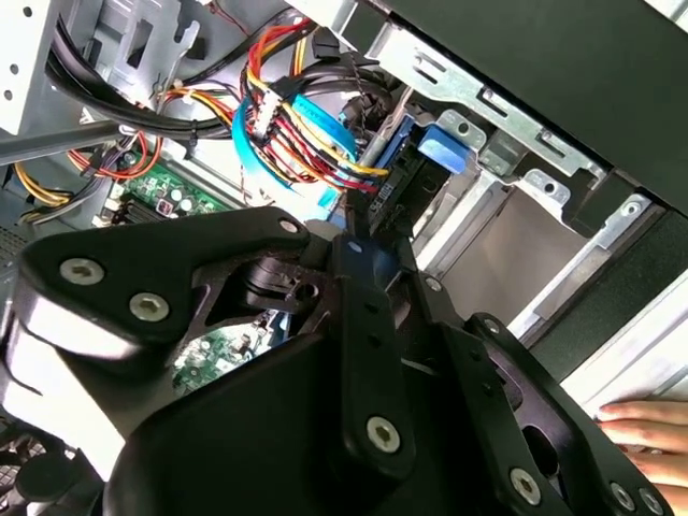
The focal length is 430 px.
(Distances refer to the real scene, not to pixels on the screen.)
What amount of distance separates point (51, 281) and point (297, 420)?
4.3 cm

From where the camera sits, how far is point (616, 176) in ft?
0.432

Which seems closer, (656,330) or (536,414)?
(536,414)

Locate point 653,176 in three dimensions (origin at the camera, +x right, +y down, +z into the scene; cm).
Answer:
(9.3, -2.4, 12.6)

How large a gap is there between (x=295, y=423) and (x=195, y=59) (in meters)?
0.294

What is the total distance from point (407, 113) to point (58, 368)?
0.428ft

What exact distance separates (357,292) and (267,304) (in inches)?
1.14

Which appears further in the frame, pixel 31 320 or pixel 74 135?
pixel 74 135

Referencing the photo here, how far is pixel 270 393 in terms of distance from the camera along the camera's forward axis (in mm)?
71

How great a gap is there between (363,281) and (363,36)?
0.076 m

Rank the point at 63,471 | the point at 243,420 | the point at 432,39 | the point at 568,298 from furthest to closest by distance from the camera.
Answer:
the point at 63,471, the point at 568,298, the point at 432,39, the point at 243,420

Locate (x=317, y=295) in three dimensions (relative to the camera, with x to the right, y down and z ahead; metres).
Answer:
(-0.007, 0.011, 0.115)

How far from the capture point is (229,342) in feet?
1.201

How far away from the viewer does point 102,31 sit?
0.936 ft

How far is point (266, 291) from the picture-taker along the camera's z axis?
0.112 meters

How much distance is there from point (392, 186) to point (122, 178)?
0.247 m

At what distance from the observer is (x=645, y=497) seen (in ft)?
0.263

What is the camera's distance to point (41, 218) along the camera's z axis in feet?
1.079

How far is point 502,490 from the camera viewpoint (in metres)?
0.064

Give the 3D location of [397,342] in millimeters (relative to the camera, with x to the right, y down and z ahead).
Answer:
(11, 18, 87)

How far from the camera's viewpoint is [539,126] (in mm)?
129

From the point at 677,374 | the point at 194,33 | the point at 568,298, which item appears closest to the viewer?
the point at 568,298

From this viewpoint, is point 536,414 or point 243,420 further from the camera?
point 536,414
